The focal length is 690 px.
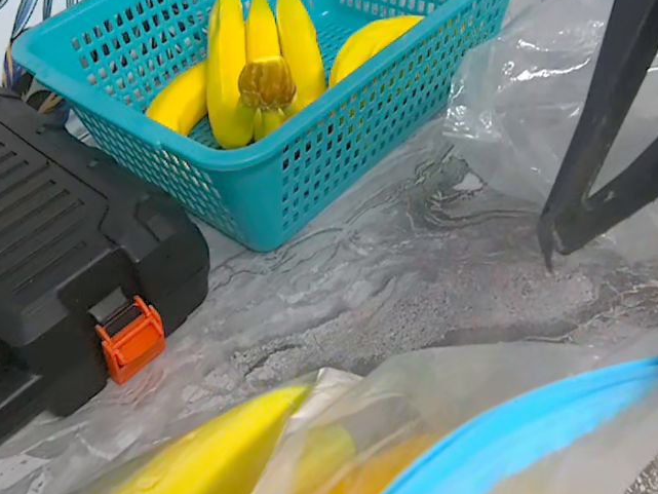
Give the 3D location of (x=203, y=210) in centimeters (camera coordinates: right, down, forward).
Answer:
(-8.9, -2.3, 49.6)

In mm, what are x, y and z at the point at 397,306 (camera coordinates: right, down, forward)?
(44, 37, 441)

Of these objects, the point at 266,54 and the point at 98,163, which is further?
the point at 266,54

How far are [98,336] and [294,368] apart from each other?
0.12 metres

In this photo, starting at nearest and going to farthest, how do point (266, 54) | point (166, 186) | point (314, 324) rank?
point (314, 324)
point (166, 186)
point (266, 54)

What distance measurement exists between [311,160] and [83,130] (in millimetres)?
222

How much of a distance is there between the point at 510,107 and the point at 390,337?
0.508ft

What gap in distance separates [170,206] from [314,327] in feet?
0.36

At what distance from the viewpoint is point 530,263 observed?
0.45 m

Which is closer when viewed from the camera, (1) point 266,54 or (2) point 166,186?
(2) point 166,186

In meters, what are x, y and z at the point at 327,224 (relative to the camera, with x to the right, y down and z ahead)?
(-0.001, -0.014, 0.505)

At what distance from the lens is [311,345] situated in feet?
1.39

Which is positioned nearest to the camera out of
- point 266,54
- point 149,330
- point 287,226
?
point 149,330

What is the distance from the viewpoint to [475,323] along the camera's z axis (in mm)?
423

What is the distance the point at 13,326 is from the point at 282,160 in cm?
17.6

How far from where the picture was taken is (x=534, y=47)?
17.90 inches

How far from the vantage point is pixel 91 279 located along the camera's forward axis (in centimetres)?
38.2

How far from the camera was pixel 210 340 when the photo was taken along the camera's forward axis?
0.44m

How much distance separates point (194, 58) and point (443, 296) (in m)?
0.33

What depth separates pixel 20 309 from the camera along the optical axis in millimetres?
364

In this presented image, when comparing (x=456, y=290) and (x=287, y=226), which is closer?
(x=456, y=290)

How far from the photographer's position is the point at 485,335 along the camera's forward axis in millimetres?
417

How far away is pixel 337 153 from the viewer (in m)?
0.49
